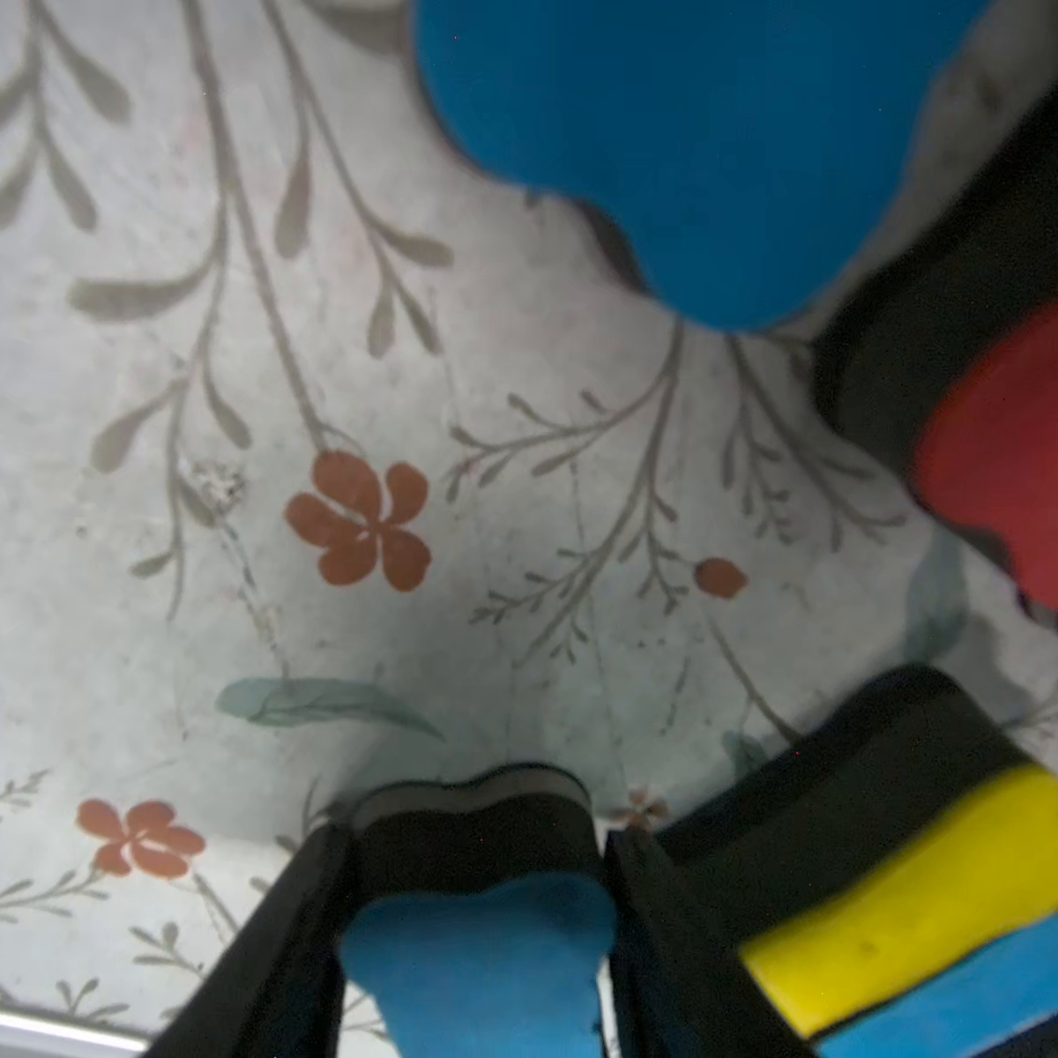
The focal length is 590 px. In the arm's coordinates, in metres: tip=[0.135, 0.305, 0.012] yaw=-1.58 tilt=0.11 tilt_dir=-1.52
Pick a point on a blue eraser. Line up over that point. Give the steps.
Blue eraser: at (476, 954)
Where the gripper would land: (488, 857)
Error right in the image ≈ -0.003 m
Error up in the image ≈ 0.000 m
Image right, in the arm's axes = (cos(yaw), sin(yaw)) = (cos(-1.58), sin(-1.58)) = (-0.009, -1.000)
Image up, in the arm's axes = (-sin(yaw), cos(yaw)) = (1.000, -0.009)
Move = error right × image right + error up × image up = -0.003 × (-0.009, -1.000) + 0.000 × (1.000, -0.009) = (0.000, 0.003) m
Target = tip + move = (0.135, 0.305) + (0.000, 0.003) = (0.135, 0.308) m
Distance to move = √(0.000² + 0.003²) = 0.003 m
Lined up already (within 0.02 m)? 0.003 < 0.02, so yes
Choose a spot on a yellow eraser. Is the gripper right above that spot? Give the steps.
Yellow eraser: at (919, 897)
Where the gripper would land: (488, 857)
Error right in the image ≈ 0.061 m
Error up in the image ≈ 0.004 m
Image right, in the arm's axes = (cos(yaw), sin(yaw)) = (cos(-1.58), sin(-1.58)) = (-0.009, -1.000)
Image up, in the arm's axes = (-sin(yaw), cos(yaw)) = (1.000, -0.009)
Move = error right × image right + error up × image up = 0.061 × (-0.009, -1.000) + 0.004 × (1.000, -0.009) = (0.003, -0.061) m
Target = tip + move = (0.135, 0.305) + (0.003, -0.061) = (0.138, 0.244) m
Distance to move = √(0.003² + (-0.061)²) = 0.061 m
Lined up (within 0.02 m)? 0.061 ≥ 0.02, so no
